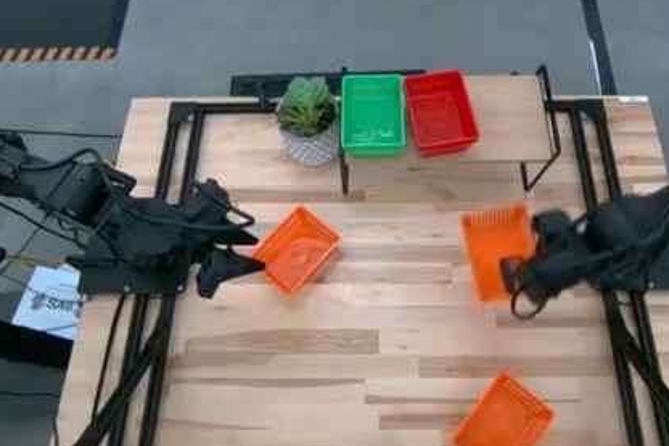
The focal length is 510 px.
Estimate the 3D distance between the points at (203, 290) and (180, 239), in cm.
7.8
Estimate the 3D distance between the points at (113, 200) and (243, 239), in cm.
20.6
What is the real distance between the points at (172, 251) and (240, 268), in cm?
9.1
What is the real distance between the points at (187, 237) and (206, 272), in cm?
6.7
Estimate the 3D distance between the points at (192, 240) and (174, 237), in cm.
2.3
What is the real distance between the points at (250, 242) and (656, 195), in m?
0.562
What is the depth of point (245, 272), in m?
0.719
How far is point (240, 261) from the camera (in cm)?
69.7
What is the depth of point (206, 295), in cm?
64.7
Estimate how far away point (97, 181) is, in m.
0.616
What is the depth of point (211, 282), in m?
0.639
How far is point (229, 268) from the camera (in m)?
0.642
